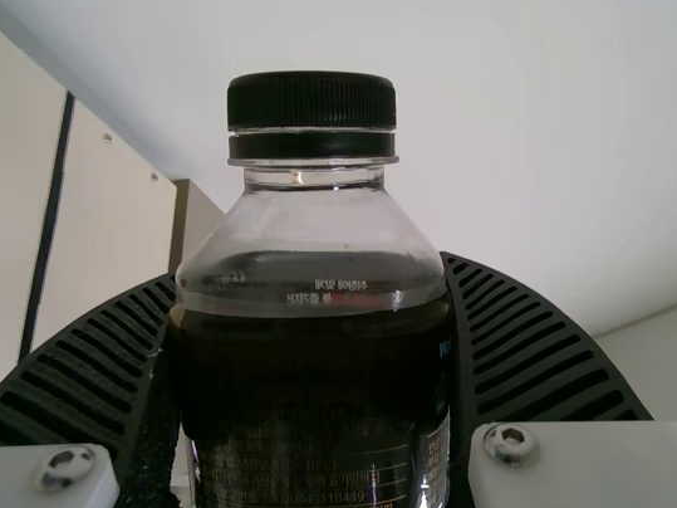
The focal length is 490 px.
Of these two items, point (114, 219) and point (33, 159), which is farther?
point (114, 219)

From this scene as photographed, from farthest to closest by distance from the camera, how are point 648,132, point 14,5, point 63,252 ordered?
1. point 648,132
2. point 63,252
3. point 14,5

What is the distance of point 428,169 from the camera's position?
2.512 feet

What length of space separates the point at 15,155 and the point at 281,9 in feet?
1.075

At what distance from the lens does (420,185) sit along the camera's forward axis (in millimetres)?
799

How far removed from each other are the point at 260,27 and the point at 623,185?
653mm

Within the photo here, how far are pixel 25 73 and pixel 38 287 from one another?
0.237m

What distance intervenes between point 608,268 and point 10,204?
1.131 meters

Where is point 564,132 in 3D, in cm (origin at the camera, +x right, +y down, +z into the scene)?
(33.2, -17.8, 70.1)

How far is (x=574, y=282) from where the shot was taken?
1.167 m

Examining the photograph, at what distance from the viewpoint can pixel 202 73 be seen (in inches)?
23.94

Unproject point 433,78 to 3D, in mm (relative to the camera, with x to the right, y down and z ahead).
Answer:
(121, -222, 615)

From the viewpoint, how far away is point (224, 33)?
555 mm

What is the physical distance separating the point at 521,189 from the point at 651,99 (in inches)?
9.14

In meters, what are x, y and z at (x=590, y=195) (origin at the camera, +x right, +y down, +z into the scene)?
(0.445, -0.103, 0.841)

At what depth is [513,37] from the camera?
1.840 ft

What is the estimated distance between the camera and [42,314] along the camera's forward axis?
575 millimetres

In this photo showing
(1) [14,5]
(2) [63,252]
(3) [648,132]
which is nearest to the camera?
(1) [14,5]

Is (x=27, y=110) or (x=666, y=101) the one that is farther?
(x=666, y=101)

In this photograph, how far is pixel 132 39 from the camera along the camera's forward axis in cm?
56.1

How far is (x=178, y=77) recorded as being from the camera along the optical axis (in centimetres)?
61.4

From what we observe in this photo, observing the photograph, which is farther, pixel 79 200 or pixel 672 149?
pixel 672 149

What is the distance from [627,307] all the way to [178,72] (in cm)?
130.2
